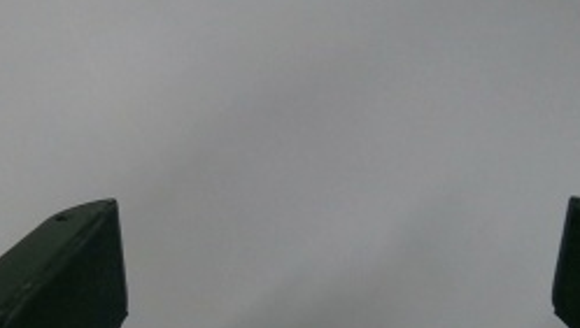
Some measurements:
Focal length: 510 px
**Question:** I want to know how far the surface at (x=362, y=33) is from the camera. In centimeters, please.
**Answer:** 20.1

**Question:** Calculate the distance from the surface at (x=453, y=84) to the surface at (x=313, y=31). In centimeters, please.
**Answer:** 5.8

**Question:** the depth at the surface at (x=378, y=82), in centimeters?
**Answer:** 18.6

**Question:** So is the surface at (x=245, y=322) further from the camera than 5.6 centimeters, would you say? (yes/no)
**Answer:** yes

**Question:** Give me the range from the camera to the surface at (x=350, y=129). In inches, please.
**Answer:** 6.9

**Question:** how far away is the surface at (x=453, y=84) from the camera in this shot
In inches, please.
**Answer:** 7.2

